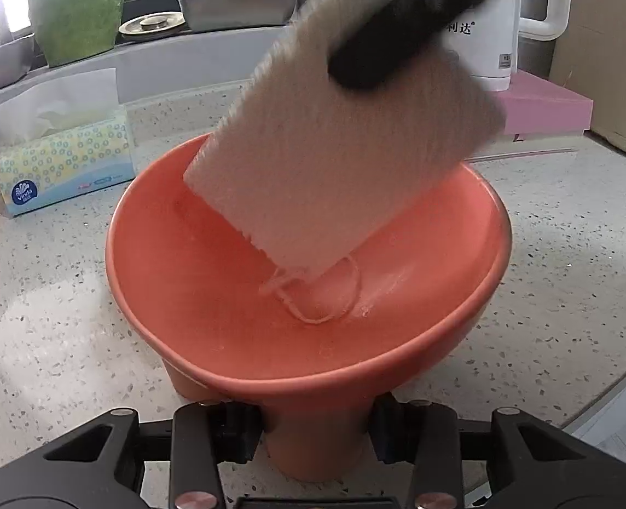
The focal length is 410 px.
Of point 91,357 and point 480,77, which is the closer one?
point 91,357

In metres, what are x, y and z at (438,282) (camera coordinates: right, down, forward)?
(0.046, 0.010, 0.146)

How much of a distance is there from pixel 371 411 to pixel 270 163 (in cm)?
8.2

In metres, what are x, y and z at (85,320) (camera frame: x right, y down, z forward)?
(-0.132, 0.036, 0.208)

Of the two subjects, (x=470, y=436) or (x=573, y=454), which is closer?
(x=573, y=454)

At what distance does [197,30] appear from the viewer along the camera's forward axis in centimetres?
39.9

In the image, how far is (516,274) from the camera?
0.239m

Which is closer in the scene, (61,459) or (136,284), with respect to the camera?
(61,459)

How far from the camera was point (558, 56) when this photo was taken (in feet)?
1.646

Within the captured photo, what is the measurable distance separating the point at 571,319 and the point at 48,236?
1.234 feet

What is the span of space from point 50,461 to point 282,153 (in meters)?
0.106

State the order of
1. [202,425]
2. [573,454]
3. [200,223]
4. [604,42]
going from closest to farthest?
[573,454], [202,425], [200,223], [604,42]

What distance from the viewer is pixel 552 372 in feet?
0.584

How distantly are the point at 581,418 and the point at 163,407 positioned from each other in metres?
0.201

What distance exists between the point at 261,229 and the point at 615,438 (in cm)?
123.1

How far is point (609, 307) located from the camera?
0.703ft

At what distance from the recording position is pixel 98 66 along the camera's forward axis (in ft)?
1.165

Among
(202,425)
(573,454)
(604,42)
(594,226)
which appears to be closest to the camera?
(573,454)

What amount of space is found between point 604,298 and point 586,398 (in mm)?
91

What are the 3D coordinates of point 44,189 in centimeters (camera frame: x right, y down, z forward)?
(-23.8, -6.2, 30.3)

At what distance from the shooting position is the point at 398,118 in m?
0.115

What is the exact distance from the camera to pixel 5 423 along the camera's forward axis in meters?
0.148

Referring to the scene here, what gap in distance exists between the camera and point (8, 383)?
16.7cm
